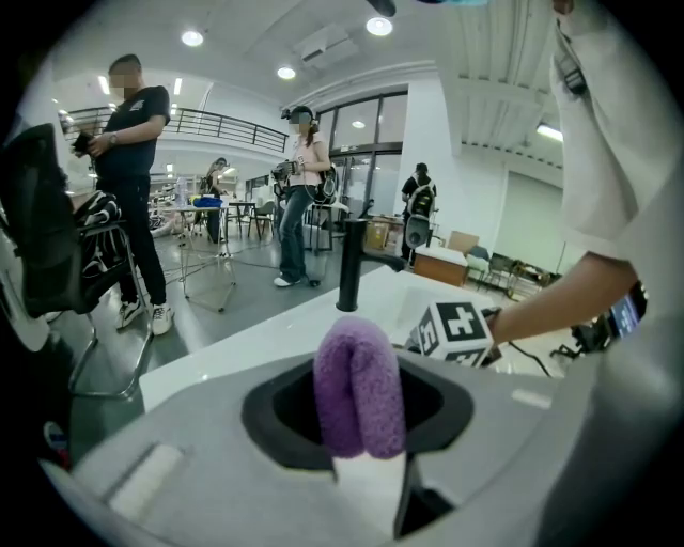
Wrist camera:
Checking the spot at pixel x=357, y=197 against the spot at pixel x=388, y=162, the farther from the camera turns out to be the spot at pixel x=357, y=197.
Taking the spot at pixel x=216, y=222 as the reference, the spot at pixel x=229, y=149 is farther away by 1.15 metres.
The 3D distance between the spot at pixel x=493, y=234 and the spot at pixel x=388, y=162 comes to 3.14 metres.
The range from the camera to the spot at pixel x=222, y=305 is 0.97 metres.
